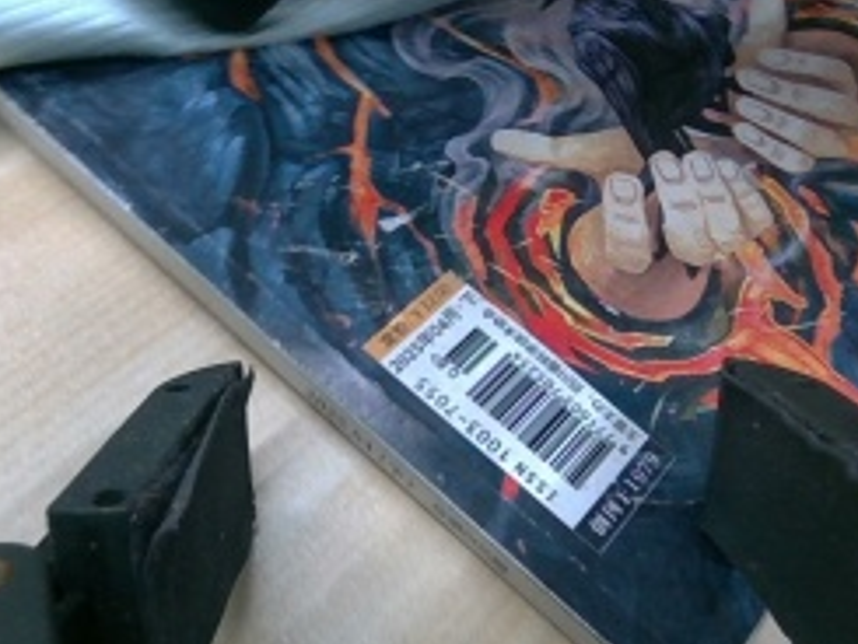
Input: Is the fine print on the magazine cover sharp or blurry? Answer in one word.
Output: Blurry
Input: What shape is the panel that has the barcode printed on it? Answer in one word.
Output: Rectangular
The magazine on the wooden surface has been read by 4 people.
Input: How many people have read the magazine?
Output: 4 people
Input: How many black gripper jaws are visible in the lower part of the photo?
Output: There are two black gripper jaws.
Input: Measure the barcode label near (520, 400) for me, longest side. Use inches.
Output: 1.6
